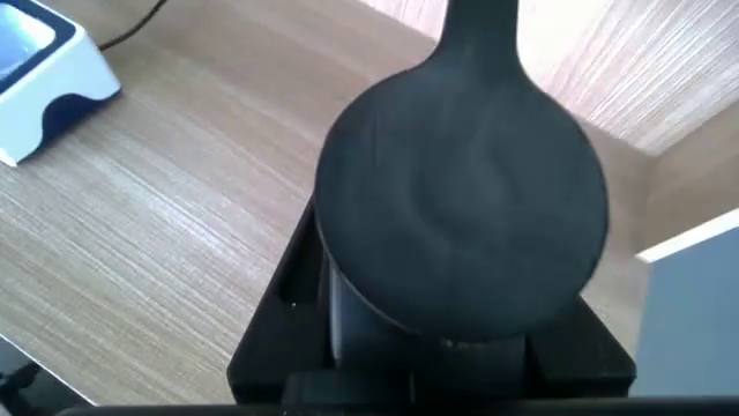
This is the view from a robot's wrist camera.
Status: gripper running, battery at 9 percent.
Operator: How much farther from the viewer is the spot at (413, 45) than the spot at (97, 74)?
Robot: Seen from the camera, the spot at (413, 45) lies further off than the spot at (97, 74) by about 154mm.
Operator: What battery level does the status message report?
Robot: 9 percent
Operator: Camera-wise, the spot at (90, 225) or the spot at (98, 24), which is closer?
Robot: For the spot at (90, 225) versus the spot at (98, 24), closer to the camera is the spot at (90, 225).
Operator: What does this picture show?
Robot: A round, dark, paddle-shaped object is held over a black base on a light wood-grain surface, with part of a white and blue device at the upper left.
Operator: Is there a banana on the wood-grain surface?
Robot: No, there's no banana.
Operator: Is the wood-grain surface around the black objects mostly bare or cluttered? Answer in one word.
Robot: Bare
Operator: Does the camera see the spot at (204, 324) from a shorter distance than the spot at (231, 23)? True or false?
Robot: true
